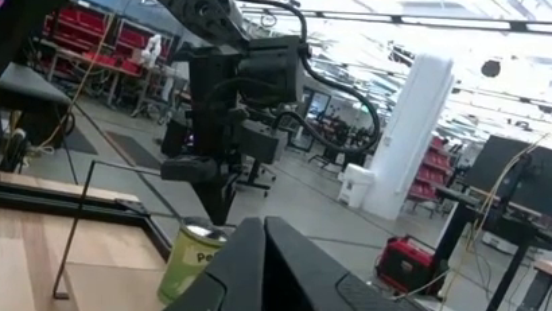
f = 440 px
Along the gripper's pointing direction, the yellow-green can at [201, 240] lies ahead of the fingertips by 34.3 centimeters.
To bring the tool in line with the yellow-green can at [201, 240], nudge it left.
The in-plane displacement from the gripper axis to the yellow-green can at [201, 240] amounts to 3.2 centimeters left and 20.3 centimeters down.
